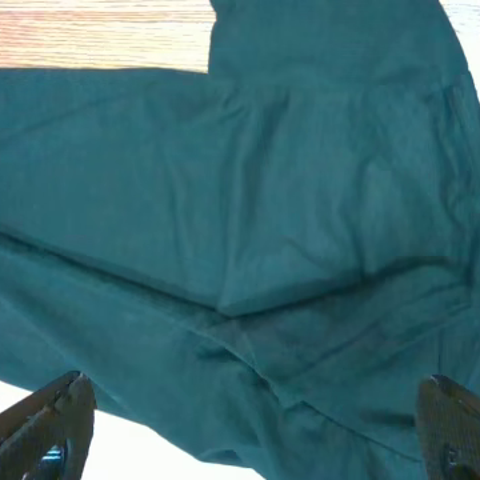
<question>Does the black garment at (223, 238) lie closer than 50 centimetres to the tips of the claw? Format: JSON</question>
<answer>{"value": true}</answer>
